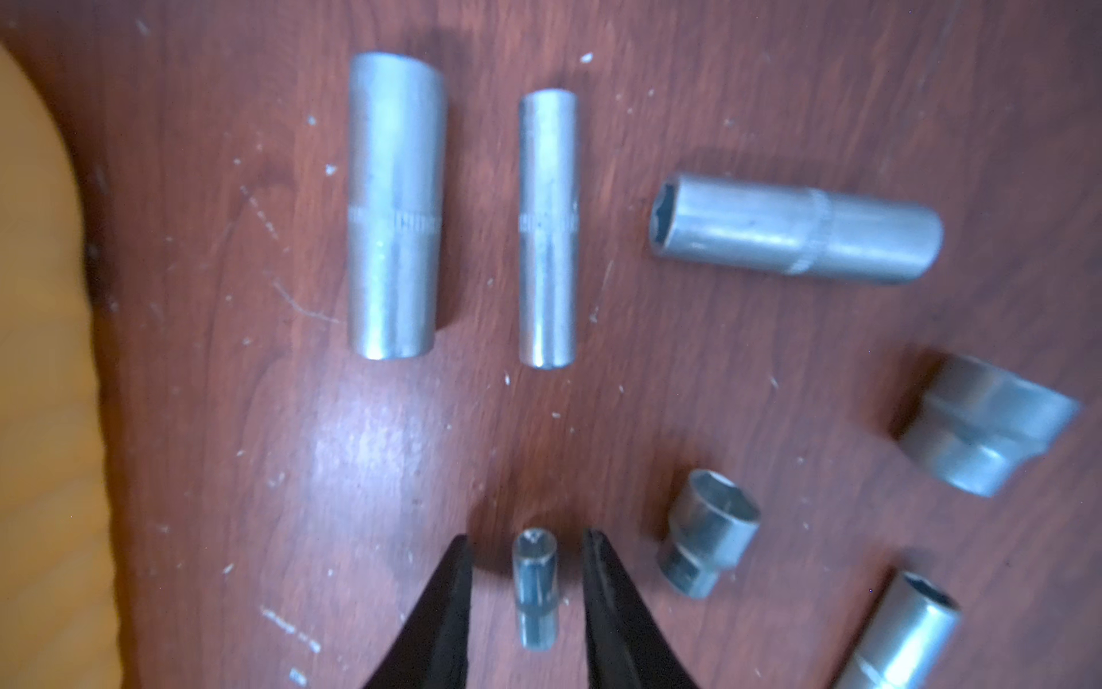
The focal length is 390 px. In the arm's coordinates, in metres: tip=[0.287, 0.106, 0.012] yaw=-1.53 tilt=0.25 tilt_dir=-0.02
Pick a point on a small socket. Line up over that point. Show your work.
Small socket: pixel (536, 591)
Spot straight below the gripper: (539, 560)
Gap right in the picture ≈ 0.000 m
Gap up in the picture ≈ -0.004 m
Picture right, in the arm's axes = (cos(yaw), sin(yaw)) = (cos(-1.53), sin(-1.53)) = (0.041, -0.999)
Picture up, in the arm's axes = (-sin(yaw), cos(yaw)) = (0.999, 0.041)
Move = gap right × picture right + gap up × picture up = 0.000 × (0.041, -0.999) + (-0.004) × (0.999, 0.041) = (-0.004, 0.000) m
New position = tip + move = (0.287, 0.106) + (-0.004, 0.000) = (0.283, 0.106) m
Length of the move = √((-0.004)² + 0.000²) = 0.004 m
Lined up before the move (within 0.02 m)? 0.004 < 0.02, so yes
